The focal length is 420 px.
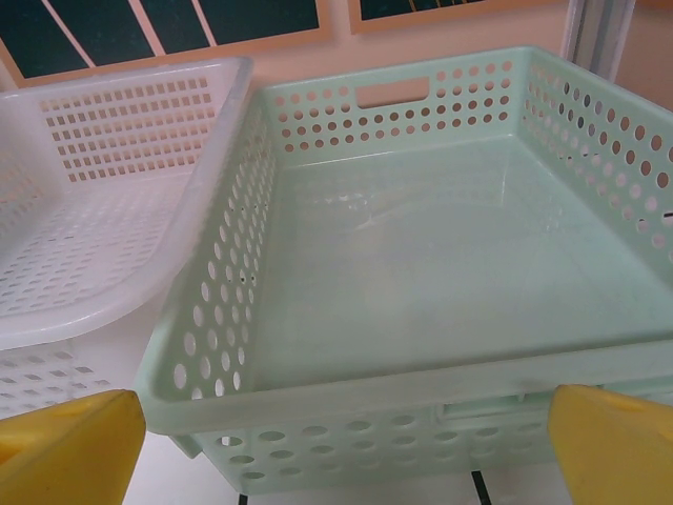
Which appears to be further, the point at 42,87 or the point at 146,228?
the point at 42,87

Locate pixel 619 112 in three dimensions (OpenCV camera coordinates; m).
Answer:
(0.188, -0.096, 0.272)

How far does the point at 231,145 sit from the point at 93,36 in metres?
0.288

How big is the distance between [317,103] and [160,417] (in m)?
0.319

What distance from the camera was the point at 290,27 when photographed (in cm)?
41.2

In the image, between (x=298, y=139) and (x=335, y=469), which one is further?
(x=298, y=139)

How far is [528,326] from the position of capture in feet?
0.735

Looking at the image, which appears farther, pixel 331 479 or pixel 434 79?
pixel 434 79

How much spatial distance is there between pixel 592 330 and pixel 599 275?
0.154ft

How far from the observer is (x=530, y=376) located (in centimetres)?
11.3

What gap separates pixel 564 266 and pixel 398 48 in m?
0.292

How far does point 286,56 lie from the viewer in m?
0.426

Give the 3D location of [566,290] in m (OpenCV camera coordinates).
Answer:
(0.134, 0.020, 0.240)

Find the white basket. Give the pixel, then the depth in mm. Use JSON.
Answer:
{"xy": [105, 136], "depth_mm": 411}

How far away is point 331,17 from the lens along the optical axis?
40.8 cm

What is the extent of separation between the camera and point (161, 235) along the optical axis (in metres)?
0.352

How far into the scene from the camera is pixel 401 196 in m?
0.345

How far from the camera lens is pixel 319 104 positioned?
0.376m
